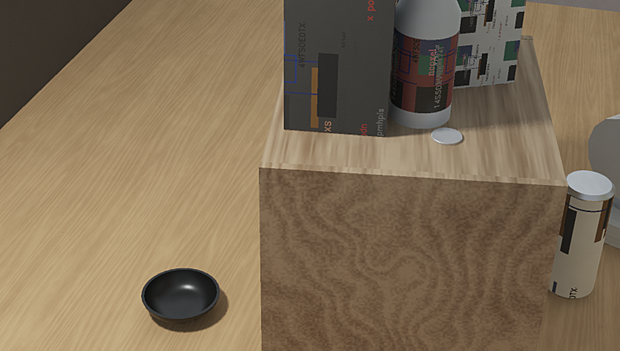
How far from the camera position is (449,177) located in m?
0.76

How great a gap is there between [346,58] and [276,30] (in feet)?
2.69

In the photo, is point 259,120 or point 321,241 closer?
point 321,241

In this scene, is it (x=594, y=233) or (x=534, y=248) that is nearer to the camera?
(x=534, y=248)

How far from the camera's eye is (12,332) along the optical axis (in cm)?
97.8

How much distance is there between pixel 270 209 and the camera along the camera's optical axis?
2.594 ft

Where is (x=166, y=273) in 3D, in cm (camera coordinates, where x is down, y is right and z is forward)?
(10.4, -15.1, 102.7)

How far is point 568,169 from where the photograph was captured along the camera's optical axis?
4.091 feet

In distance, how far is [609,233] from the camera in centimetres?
110.3

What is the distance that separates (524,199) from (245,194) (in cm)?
49.1

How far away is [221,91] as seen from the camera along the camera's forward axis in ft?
4.60

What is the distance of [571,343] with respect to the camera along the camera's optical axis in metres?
0.98

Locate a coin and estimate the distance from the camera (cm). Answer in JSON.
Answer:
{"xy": [447, 136], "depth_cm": 81.0}

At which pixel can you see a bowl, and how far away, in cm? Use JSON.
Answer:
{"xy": [180, 295], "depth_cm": 102.4}

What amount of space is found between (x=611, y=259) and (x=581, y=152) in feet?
0.74

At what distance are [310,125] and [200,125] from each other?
532mm

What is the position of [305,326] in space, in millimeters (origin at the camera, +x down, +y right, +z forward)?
(133, -4, 857)

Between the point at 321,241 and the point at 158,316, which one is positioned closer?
the point at 321,241

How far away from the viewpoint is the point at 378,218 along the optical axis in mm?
786
